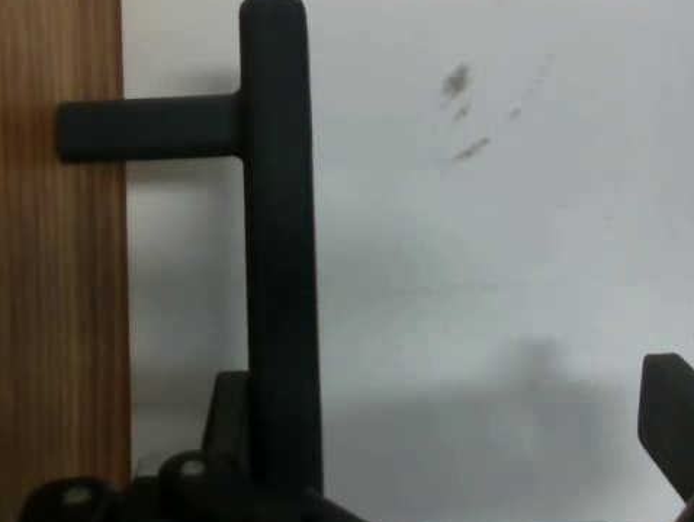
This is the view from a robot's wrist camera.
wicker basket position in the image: Not found.
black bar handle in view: Yes.
